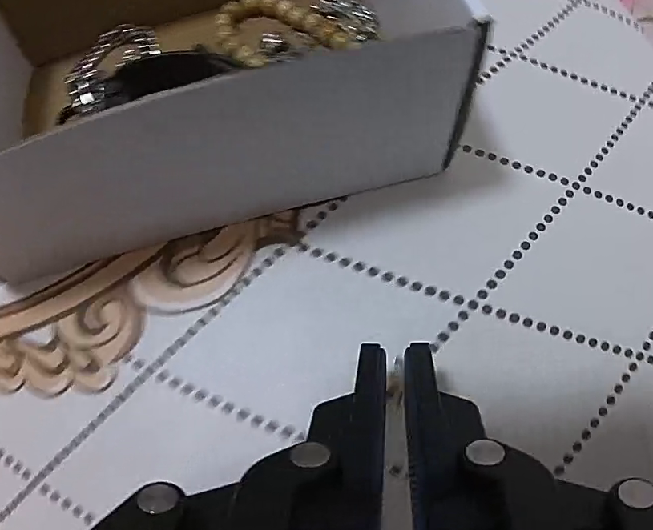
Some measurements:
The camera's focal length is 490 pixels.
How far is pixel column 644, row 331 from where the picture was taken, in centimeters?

About 14.1 cm

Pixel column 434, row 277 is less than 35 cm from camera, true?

Yes

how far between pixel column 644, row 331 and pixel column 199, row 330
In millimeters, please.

About 148 mm

